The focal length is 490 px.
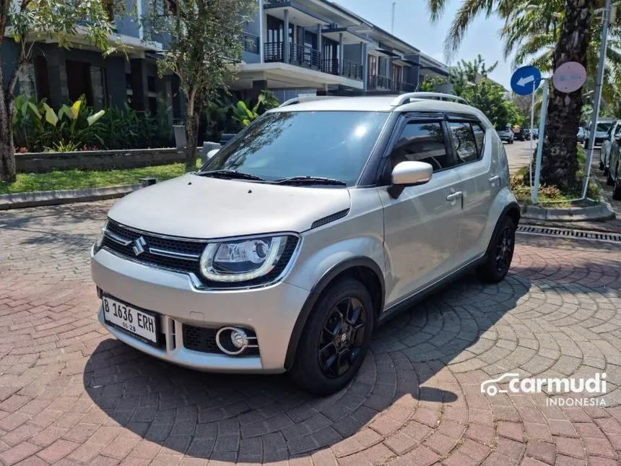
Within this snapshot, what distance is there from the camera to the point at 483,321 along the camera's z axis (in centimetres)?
423

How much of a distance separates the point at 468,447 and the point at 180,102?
21349mm

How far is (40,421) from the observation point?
278cm

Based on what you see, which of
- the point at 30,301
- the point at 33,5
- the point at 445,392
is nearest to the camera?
the point at 445,392

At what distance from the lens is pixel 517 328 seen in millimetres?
4102

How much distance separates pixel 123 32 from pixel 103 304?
1674 centimetres

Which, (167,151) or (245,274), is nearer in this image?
(245,274)

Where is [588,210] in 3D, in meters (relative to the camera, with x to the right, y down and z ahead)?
(5.00, -0.40, 8.81)

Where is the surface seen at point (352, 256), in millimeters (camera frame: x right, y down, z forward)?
(251, 140, 2963)

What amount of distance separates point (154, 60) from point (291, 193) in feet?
59.4

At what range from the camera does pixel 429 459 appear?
2.50 metres

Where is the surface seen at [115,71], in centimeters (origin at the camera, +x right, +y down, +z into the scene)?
(-715, -589, 1792)

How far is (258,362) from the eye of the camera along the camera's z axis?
2.67 meters

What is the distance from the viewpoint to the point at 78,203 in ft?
32.2

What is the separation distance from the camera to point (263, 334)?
2.62 meters

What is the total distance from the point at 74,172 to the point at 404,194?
11109mm

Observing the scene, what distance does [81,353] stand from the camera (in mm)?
3566

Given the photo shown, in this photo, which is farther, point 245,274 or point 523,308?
point 523,308

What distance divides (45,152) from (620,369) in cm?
1268

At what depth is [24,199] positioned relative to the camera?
30.2 feet

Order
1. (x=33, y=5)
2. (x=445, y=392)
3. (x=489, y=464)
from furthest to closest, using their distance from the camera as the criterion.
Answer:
(x=33, y=5), (x=445, y=392), (x=489, y=464)

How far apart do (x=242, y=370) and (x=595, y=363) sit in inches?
102

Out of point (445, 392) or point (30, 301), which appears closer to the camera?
point (445, 392)
